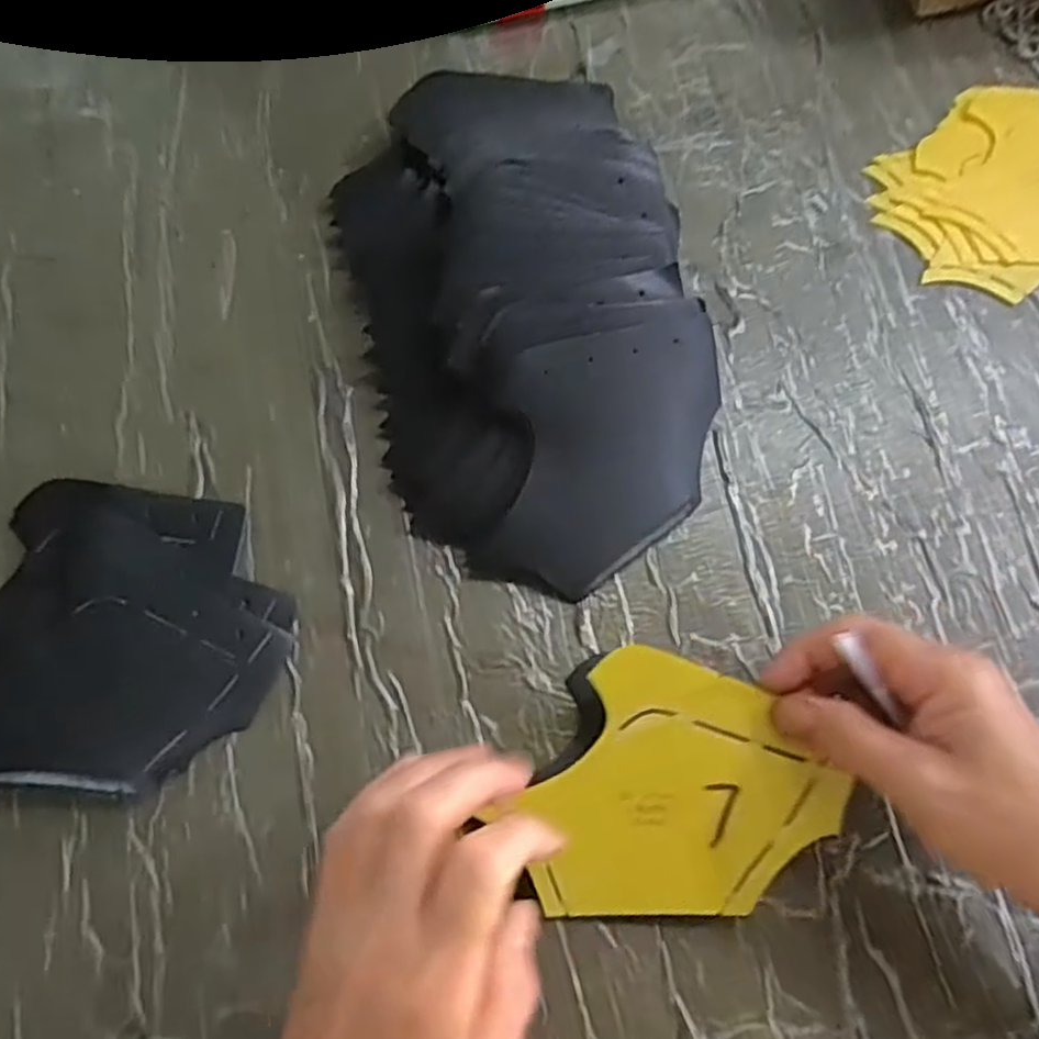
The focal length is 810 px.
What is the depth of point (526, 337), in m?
0.363
